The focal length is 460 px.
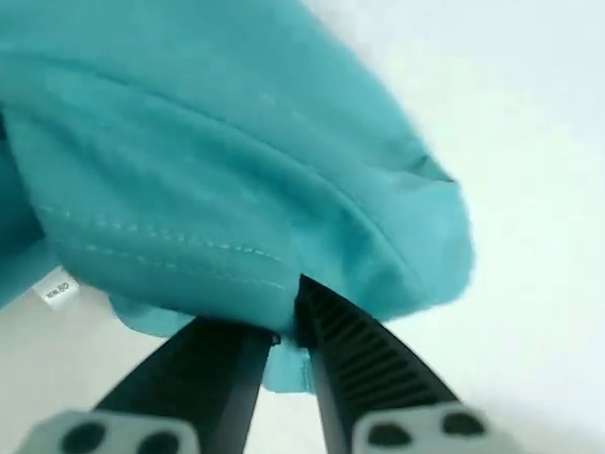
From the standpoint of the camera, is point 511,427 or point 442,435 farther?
point 511,427

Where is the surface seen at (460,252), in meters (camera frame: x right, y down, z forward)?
(0.069, 0.011, 0.197)

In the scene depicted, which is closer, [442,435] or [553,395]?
[442,435]

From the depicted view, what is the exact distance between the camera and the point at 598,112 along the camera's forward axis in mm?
204

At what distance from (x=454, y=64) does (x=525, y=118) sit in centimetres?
4.0

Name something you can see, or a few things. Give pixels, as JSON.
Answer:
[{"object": "teal shirt", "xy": [206, 170]}]

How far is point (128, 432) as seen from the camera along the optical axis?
74mm

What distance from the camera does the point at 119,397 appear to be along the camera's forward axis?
0.281 ft

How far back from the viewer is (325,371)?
0.315ft

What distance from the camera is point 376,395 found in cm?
8.8

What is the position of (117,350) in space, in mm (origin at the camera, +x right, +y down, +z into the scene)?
(-71, 48, 181)

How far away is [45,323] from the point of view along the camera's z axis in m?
0.17

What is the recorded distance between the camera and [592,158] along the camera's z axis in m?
0.21

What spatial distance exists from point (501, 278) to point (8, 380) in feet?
0.67

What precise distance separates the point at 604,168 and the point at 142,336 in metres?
0.21

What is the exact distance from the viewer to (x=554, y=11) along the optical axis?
0.19 metres

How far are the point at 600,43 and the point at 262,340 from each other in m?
0.20
